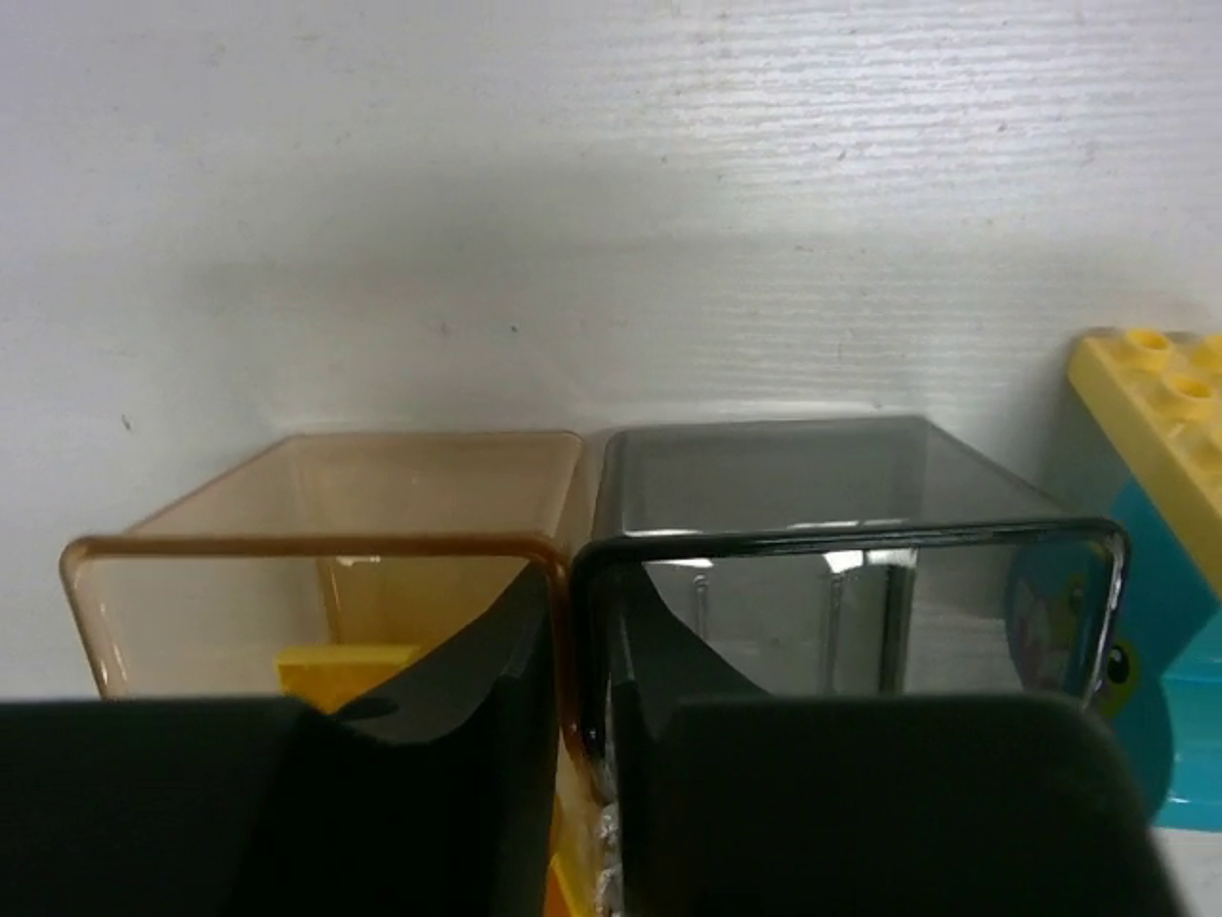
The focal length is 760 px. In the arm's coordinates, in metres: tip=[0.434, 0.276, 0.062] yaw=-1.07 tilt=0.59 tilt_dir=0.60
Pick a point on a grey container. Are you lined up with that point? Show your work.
Grey container: pixel (841, 488)
Where the gripper would land: (588, 561)
Error right in the image ≈ 0.046 m
Error up in the image ≈ 0.018 m
Image right, in the arm's axes = (cos(yaw), sin(yaw)) = (cos(-1.07), sin(-1.07)) = (0.480, -0.877)
Image up, in the arm's axes = (-sin(yaw), cos(yaw)) = (0.877, 0.480)
Move = error right × image right + error up × image up = 0.046 × (0.480, -0.877) + 0.018 × (0.877, 0.480) = (0.038, -0.032) m
Target = tip + move = (0.434, 0.276) + (0.038, -0.032) = (0.472, 0.244) m
Distance to move = √(0.038² + (-0.032)²) = 0.050 m
Lined up (within 0.02 m)? 0.050 ≥ 0.02, so no
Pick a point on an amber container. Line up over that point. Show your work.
Amber container: pixel (327, 501)
Where the gripper would land: (588, 561)
Error right in the image ≈ -0.057 m
Error up in the image ≈ 0.008 m
Image right, in the arm's axes = (cos(yaw), sin(yaw)) = (cos(-1.07), sin(-1.07)) = (0.480, -0.877)
Image up, in the arm's axes = (-sin(yaw), cos(yaw)) = (0.877, 0.480)
Move = error right × image right + error up × image up = -0.057 × (0.480, -0.877) + 0.008 × (0.877, 0.480) = (-0.020, 0.054) m
Target = tip + move = (0.434, 0.276) + (-0.020, 0.054) = (0.414, 0.330) m
Distance to move = √((-0.020)² + 0.054²) = 0.058 m
Already lined up (within 0.02 m)? 0.058 ≥ 0.02, so no
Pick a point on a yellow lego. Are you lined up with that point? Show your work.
Yellow lego: pixel (346, 669)
Where the gripper would land: (588, 561)
Error right in the image ≈ -0.053 m
Error up in the image ≈ -0.026 m
Image right, in the arm's axes = (cos(yaw), sin(yaw)) = (cos(-1.07), sin(-1.07)) = (0.480, -0.877)
Image up, in the arm's axes = (-sin(yaw), cos(yaw)) = (0.877, 0.480)
Move = error right × image right + error up × image up = -0.053 × (0.480, -0.877) + (-0.026) × (0.877, 0.480) = (-0.048, 0.034) m
Target = tip + move = (0.434, 0.276) + (-0.048, 0.034) = (0.386, 0.310) m
Distance to move = √((-0.048)² + 0.034²) = 0.059 m
Lined up (within 0.02 m)? 0.059 ≥ 0.02, so no
